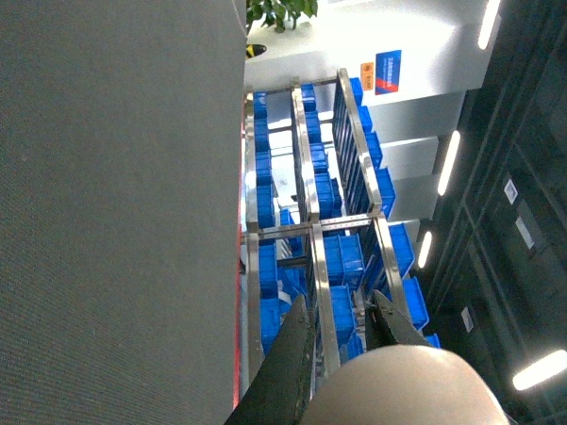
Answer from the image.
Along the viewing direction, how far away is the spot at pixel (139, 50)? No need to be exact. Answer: 45 cm
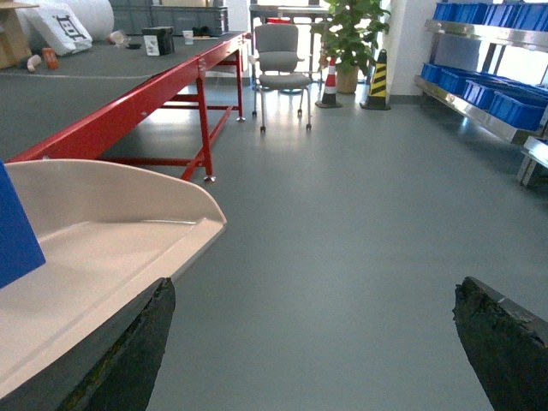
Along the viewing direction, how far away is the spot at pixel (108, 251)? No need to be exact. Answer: 26 cm
